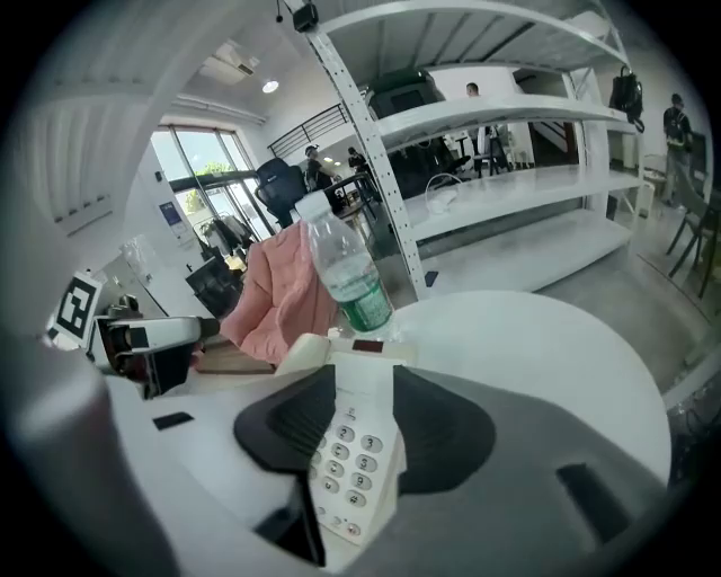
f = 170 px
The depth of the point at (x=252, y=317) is 1.00 m.
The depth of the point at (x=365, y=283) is 0.19 m.
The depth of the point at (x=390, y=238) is 1.63 m.
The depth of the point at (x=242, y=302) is 1.01 m.
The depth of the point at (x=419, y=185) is 1.16 m.
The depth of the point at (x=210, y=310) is 2.13 m.
